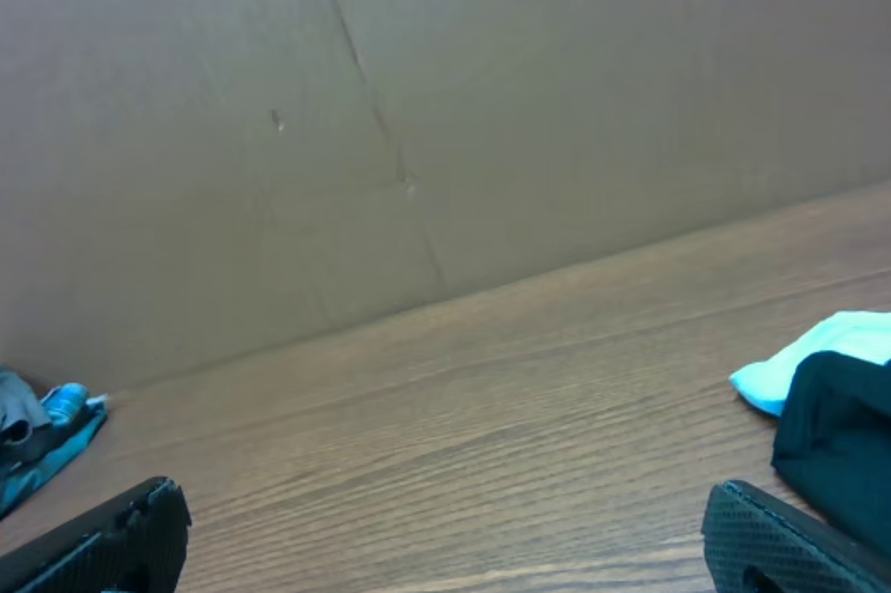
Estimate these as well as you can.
how far do I still have to push forward to be even with the light blue garment at (869,335)
[1] 6 inches [2] 10 inches
2

In the photo, does the light blue garment at (869,335) appear to the left of the hand?
[1] No [2] Yes
1

